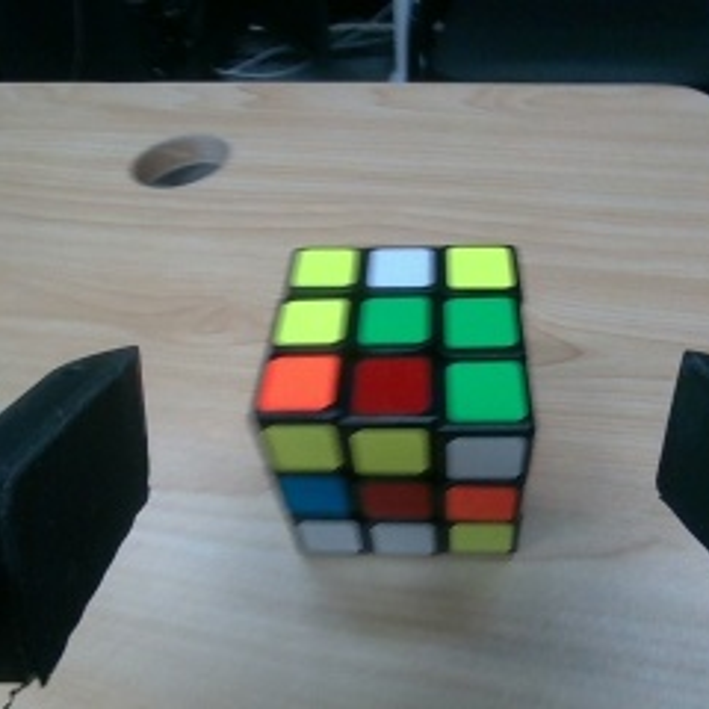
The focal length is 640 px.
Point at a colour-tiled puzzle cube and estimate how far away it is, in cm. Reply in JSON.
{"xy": [394, 412], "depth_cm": 12.6}
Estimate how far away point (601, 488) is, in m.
0.17
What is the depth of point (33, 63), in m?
1.27
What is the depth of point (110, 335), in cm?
23.4
